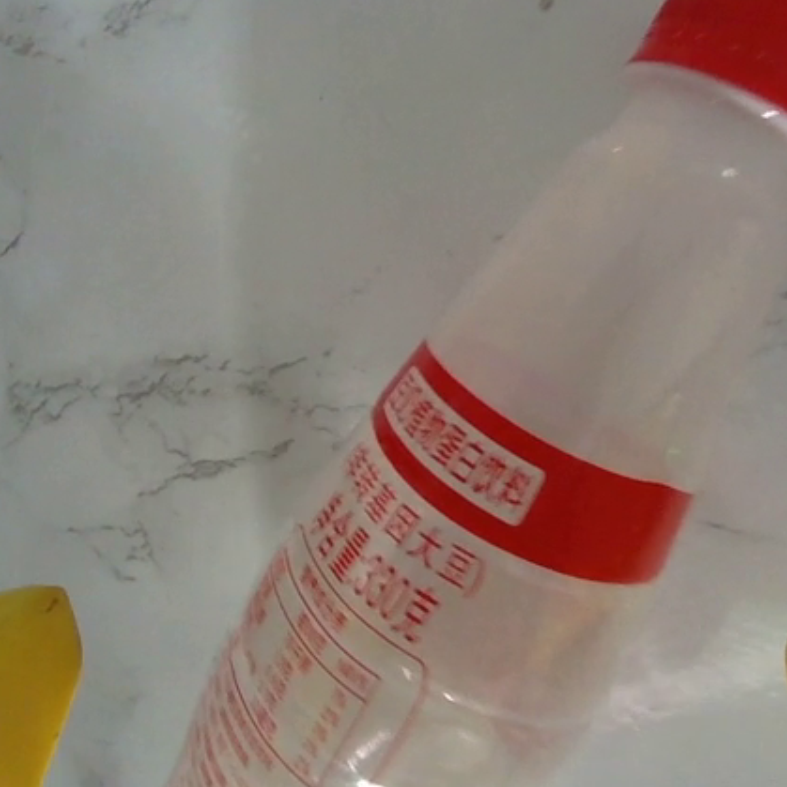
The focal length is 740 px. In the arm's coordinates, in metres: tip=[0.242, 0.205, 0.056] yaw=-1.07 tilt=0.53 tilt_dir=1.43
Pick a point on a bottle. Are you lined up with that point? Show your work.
Bottle: at (440, 617)
Going straight down, the gripper lands at: (434, 631)
Offset right in the image ≈ 0.003 m
Offset up in the image ≈ 0.004 m
Image right, in the arm's axes = (cos(yaw), sin(yaw)) = (cos(-1.07), sin(-1.07)) = (0.480, -0.877)
Image up, in the arm's axes = (-sin(yaw), cos(yaw)) = (0.877, 0.480)
Move = offset right · image right + offset up · image up = 0.003 · (0.480, -0.877) + 0.004 · (0.877, 0.480) = (0.005, -0.001) m
Target = tip + move = (0.242, 0.205) + (0.005, -0.001) = (0.247, 0.204) m
Distance to move = √(0.005² + (-0.001)²) = 0.005 m
Lined up (within 0.02 m)? 0.005 < 0.02, so yes
